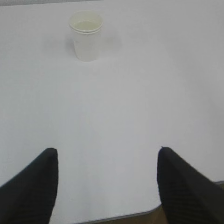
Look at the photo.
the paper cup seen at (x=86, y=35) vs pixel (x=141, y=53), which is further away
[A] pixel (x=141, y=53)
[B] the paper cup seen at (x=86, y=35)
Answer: A
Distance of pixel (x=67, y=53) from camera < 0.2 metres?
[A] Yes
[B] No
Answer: B
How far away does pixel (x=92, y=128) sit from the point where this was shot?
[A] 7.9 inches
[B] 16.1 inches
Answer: B
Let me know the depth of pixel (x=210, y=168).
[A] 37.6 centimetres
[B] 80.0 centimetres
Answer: A
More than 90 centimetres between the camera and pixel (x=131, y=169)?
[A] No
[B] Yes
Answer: A
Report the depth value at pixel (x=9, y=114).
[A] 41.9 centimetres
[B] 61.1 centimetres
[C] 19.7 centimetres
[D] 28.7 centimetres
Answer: A
